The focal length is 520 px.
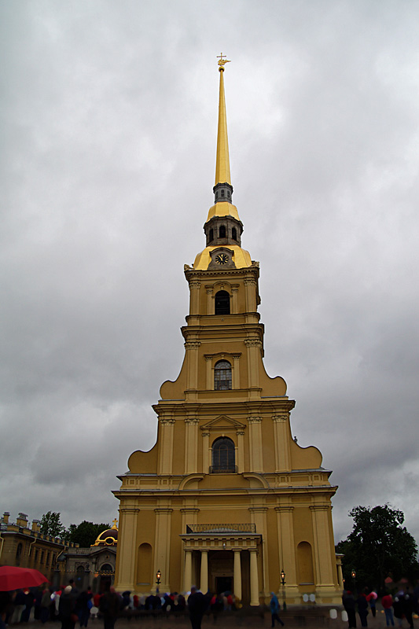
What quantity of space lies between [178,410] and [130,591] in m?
10.7

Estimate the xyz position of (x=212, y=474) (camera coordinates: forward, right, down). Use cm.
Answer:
(3172, 19, 975)

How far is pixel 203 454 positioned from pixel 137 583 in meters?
8.12

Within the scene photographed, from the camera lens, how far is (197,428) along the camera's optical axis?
33438 millimetres

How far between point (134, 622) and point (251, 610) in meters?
4.77

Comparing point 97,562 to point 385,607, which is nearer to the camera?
point 385,607

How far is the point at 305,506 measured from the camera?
3062cm

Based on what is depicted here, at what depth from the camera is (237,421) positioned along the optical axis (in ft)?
110

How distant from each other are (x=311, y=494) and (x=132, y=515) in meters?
10.8

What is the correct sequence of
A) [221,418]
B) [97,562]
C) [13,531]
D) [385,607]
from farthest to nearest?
[97,562] > [13,531] > [221,418] > [385,607]

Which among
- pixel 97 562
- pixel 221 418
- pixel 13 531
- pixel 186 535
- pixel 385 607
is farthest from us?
pixel 97 562

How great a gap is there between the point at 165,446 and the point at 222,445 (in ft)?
12.0

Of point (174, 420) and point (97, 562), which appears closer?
point (174, 420)

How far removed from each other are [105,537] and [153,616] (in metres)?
51.4

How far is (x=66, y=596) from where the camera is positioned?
1304cm

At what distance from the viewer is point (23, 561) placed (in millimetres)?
14250

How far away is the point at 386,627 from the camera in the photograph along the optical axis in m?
16.0

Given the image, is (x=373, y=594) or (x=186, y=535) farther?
(x=186, y=535)

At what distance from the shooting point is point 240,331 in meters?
36.4

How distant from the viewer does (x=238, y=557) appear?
27875 millimetres

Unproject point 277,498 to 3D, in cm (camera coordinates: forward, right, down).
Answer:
(3077, 400, 1085)

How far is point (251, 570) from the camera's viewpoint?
2777 centimetres

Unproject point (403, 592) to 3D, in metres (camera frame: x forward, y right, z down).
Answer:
(14.34, 5.35, 7.66)
